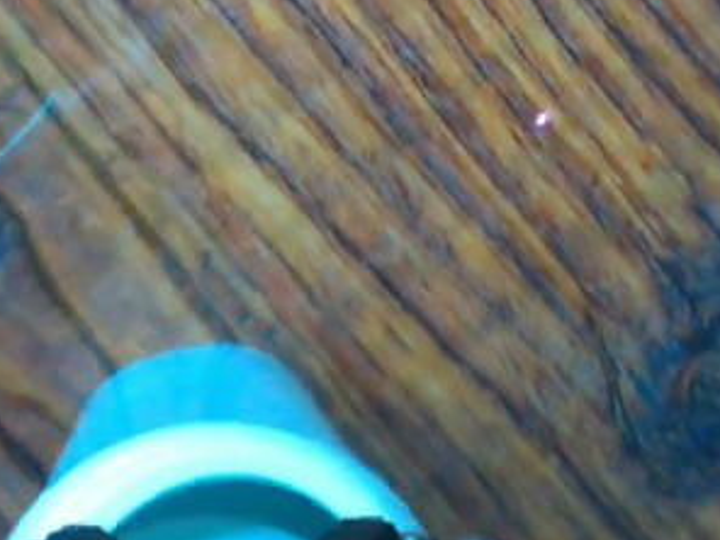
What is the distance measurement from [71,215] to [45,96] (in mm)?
46

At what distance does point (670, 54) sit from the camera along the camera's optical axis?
43.3 cm

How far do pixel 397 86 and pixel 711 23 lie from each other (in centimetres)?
12.2

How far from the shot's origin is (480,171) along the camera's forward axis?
0.431 m

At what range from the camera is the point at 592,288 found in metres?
0.450

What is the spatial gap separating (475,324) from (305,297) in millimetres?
69

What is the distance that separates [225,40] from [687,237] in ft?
0.650

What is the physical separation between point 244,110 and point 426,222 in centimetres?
8.4

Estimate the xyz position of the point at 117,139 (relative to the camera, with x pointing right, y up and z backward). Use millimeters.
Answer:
(-91, 49, -405)

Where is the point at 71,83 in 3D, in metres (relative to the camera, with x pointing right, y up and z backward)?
(-0.107, 0.069, -0.397)

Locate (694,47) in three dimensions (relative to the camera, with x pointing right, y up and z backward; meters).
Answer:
(0.126, 0.085, -0.434)

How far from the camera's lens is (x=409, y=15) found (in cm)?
41.2

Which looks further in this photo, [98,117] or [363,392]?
[363,392]

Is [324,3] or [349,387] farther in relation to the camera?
[349,387]

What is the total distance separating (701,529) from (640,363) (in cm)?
7.9

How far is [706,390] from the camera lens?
0.468 m

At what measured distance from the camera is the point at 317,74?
1.350ft

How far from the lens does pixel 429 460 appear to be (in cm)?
45.6

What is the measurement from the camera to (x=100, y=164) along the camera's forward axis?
406 mm

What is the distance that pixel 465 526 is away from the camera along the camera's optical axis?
465 mm

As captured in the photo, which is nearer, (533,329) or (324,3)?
(324,3)
